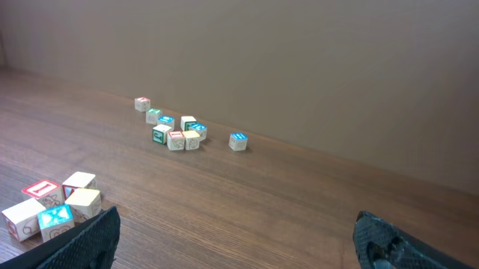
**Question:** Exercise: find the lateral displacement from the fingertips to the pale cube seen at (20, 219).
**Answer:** left 24 centimetres

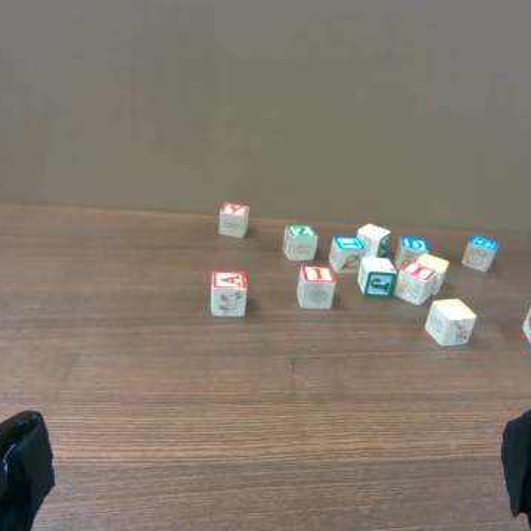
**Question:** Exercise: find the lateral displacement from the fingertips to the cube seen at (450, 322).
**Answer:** right 14 centimetres

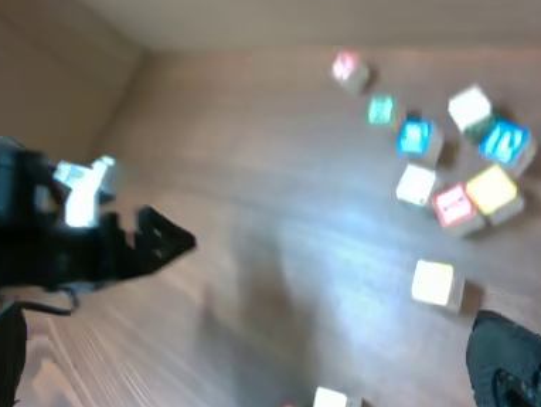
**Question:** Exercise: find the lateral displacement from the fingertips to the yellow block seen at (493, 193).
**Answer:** right 20 centimetres

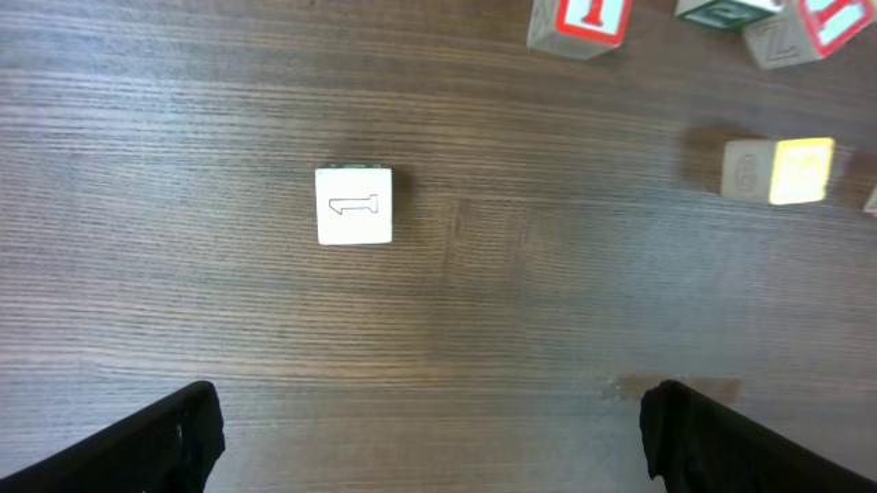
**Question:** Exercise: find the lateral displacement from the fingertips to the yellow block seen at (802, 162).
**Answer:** right 17 centimetres

